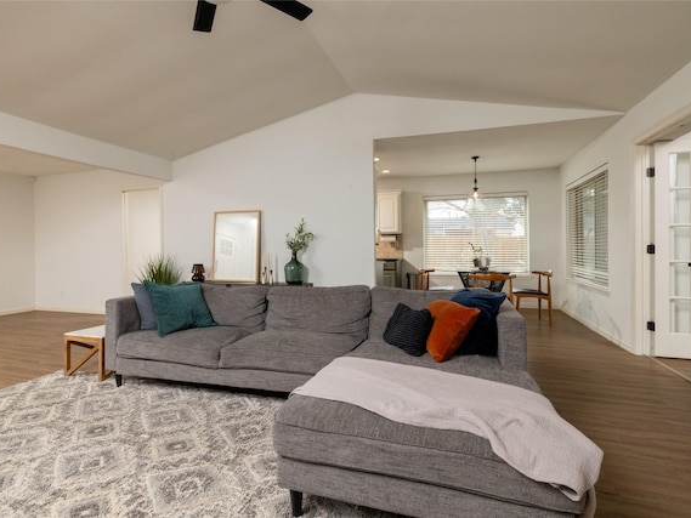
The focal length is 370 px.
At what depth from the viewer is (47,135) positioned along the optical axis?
12.0 ft

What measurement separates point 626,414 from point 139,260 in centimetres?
670

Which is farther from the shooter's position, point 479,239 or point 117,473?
point 479,239

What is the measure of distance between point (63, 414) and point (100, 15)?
108 inches

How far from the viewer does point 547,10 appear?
95.7 inches

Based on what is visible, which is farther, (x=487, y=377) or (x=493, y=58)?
(x=493, y=58)

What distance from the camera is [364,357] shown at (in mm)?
2326

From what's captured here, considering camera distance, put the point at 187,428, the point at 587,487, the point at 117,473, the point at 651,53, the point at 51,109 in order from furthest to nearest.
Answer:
1. the point at 51,109
2. the point at 651,53
3. the point at 187,428
4. the point at 117,473
5. the point at 587,487

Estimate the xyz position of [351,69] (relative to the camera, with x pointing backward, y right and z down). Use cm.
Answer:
(-371, 6, -188)

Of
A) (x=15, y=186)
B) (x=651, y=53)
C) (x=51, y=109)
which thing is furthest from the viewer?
(x=15, y=186)

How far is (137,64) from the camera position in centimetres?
309

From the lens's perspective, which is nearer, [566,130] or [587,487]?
[587,487]

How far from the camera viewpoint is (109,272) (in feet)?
20.9

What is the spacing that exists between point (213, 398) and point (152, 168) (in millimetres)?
3462

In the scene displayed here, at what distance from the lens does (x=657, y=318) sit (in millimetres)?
3769

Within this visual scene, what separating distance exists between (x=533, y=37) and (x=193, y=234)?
14.3 ft

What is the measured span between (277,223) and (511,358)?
10.8ft

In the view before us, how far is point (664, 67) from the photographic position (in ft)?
9.89

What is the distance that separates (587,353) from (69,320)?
7.08 m

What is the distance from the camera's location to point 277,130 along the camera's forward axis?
4.74 m

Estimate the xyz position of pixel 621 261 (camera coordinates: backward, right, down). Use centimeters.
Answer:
(-410, 294, 3)

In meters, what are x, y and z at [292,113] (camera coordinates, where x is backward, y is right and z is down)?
(-4.59, -0.66, -1.80)

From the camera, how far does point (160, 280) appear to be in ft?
15.1
